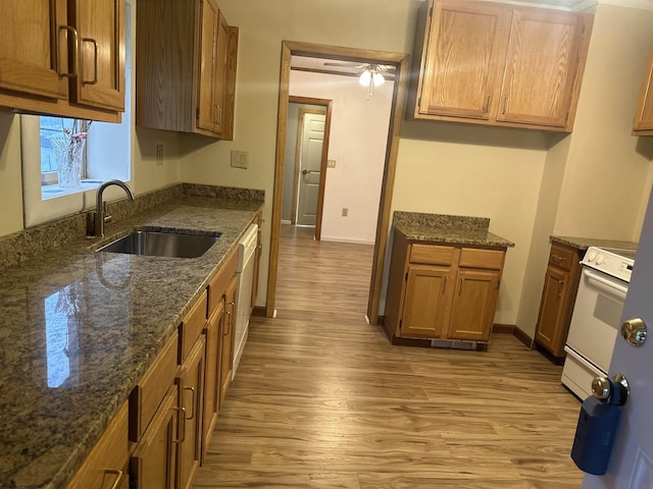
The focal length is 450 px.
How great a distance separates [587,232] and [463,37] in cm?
162

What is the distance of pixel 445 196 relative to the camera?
3.42 meters

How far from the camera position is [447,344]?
3227 mm

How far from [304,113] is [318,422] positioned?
5.73 metres

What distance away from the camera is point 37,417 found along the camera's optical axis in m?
0.67

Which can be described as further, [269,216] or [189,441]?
[269,216]

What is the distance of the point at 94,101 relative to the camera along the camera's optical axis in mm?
1222

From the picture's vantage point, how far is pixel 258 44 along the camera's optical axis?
10.3ft

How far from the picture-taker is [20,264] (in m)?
1.42

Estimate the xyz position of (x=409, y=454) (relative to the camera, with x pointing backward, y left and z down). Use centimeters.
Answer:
(-203, -38, 96)

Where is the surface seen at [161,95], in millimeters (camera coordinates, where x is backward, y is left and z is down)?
(-2387, 881, -799)

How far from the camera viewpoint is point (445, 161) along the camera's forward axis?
3363 mm

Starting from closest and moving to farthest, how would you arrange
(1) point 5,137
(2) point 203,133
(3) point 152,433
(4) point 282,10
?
(3) point 152,433, (1) point 5,137, (2) point 203,133, (4) point 282,10

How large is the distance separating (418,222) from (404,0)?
1.57 m

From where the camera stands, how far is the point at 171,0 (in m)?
2.26

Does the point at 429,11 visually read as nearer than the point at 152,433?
No

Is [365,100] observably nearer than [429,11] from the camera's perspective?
No

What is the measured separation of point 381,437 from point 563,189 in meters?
2.15

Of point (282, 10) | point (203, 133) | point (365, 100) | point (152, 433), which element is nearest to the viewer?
point (152, 433)

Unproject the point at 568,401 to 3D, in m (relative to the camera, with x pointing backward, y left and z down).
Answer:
(-2.63, -1.43, 0.93)

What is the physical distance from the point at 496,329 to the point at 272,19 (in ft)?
9.49

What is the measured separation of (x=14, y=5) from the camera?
0.88 m

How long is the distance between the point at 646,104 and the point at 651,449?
2.62 m
